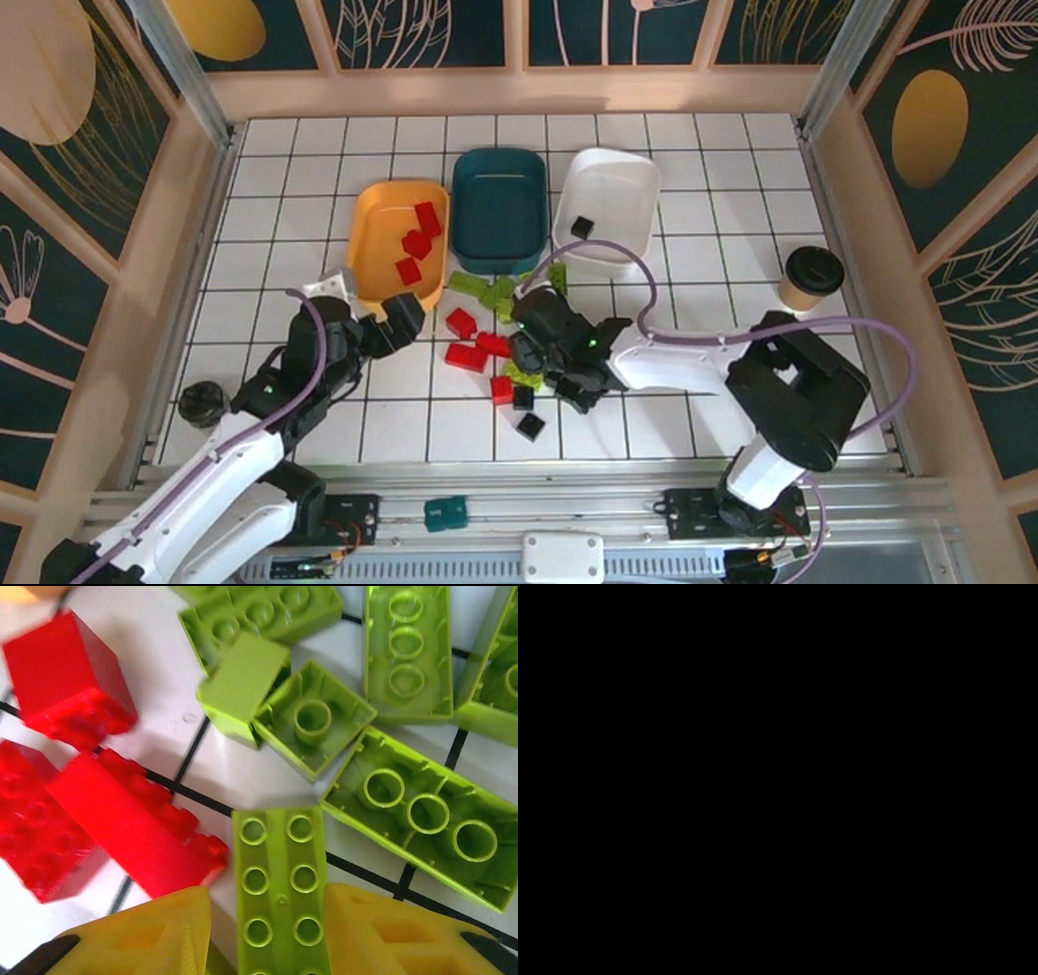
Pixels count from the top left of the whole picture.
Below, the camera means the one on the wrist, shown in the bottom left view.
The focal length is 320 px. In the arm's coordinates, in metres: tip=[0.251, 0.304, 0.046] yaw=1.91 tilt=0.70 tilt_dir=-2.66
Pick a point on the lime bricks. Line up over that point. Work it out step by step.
Lime bricks: at (408, 643)
Going straight down, the gripper lands at: (270, 897)
Error right in the image ≈ 0.057 m
Error up in the image ≈ 0.093 m
Image right, in the arm's axes = (cos(yaw), sin(yaw)) = (cos(1.91), sin(1.91)) = (-0.333, 0.943)
Image up, in the arm's axes = (-sin(yaw), cos(yaw)) = (-0.943, -0.333)
Move = error right · image right + error up · image up = 0.057 · (-0.333, 0.943) + 0.093 · (-0.943, -0.333) = (-0.107, 0.023) m
Target = tip + move = (0.251, 0.304) + (-0.107, 0.023) = (0.144, 0.327) m
Distance to move = √((-0.107)² + 0.023²) = 0.109 m
Lined up before the move (within 0.02 m)? 0.109 ≥ 0.02, so no
